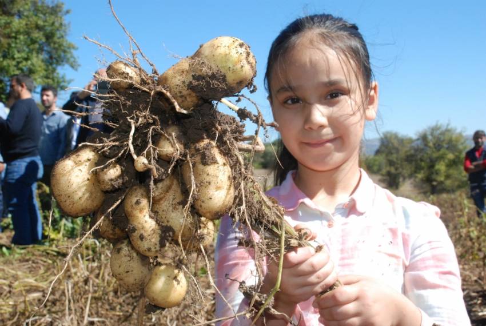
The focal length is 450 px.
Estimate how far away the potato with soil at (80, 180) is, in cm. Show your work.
Edges: (80, 146), (80, 216)
Physical size: about 8.0 cm
Apparent size = 216 - 146 = 70 px
Distance = focal length * physical size / apparent size = 450 * 8.0 / 70 = 51.4 cm
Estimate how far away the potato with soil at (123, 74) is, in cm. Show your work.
Edges: (109, 83), (138, 72)
Physical size: about 3.6 cm
Apparent size = sqrt((138 - 109)^2 + (83 - 72)^2) = 31 px
Distance = focal length * physical size / apparent size = 450 * 3.6 / 31 = 52.3 cm
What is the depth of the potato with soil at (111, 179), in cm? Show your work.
Edges: (111, 163), (111, 191)
Physical size: about 3.2 cm
Apparent size = 191 - 163 = 28 px
Distance = focal length * physical size / apparent size = 450 * 3.2 / 28 = 51.4 cm
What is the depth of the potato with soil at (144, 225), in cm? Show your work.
Edges: (130, 188), (155, 256)
Physical size: about 8.2 cm
Apparent size = sqrt((155 - 130)^2 + (256 - 188)^2) = 72 px
Distance = focal length * physical size / apparent size = 450 * 8.2 / 72 = 51.2 cm
